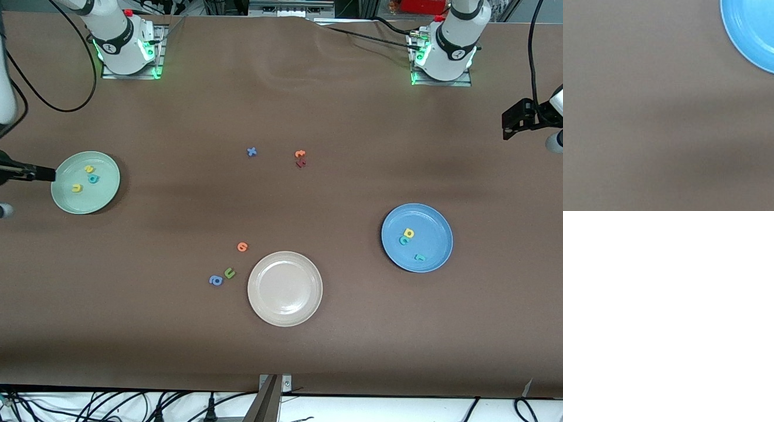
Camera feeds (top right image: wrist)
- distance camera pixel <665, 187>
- ~62.0 centimeters.
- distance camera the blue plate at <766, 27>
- ~53.2 centimeters.
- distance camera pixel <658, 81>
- ~58.3 centimeters.
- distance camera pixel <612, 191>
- ~63.6 centimeters.
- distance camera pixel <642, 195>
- ~63.0 centimeters.
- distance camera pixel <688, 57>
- ~56.8 centimeters.
